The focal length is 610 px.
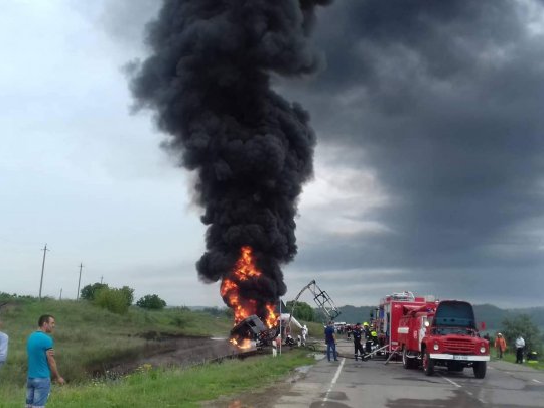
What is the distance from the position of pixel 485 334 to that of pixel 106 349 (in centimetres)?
1873

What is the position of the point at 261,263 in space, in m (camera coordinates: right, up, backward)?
(-0.61, -3.46, -35.71)

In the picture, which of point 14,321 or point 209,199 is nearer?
point 209,199

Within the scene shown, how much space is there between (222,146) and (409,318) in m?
16.0

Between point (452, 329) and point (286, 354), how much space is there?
9.22 meters

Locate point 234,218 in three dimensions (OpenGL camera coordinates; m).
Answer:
(-2.18, -0.81, -35.56)

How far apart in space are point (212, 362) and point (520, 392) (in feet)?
36.8

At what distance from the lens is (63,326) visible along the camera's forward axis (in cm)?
4440

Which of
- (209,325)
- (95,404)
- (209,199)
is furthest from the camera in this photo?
(209,325)

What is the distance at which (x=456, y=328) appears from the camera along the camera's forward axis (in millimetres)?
21421

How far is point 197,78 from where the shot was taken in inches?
1466

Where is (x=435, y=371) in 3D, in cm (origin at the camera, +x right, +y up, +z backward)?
(634, -648, -2351)

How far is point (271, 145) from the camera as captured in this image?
3503 cm

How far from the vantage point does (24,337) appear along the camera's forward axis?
112 feet

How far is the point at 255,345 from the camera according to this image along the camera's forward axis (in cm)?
3166

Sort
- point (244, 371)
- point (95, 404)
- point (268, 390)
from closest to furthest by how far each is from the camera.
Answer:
point (95, 404) → point (268, 390) → point (244, 371)

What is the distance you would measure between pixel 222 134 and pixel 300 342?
1307 centimetres

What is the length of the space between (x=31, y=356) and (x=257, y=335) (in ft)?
79.3

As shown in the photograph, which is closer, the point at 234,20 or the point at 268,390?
the point at 268,390

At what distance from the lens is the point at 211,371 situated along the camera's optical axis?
58.4 ft

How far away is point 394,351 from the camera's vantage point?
27390 millimetres

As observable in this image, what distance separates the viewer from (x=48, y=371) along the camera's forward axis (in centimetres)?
808
